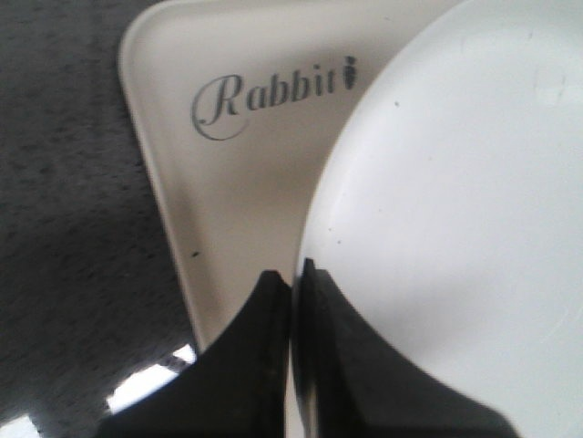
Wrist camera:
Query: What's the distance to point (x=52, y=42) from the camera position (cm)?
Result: Roughly 20.4 centimeters.
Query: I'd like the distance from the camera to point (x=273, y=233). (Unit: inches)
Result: Roughly 8.9 inches.
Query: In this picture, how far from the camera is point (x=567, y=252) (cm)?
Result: Roughly 16.9 centimeters.
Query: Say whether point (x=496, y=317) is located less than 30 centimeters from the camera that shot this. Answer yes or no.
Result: Yes.
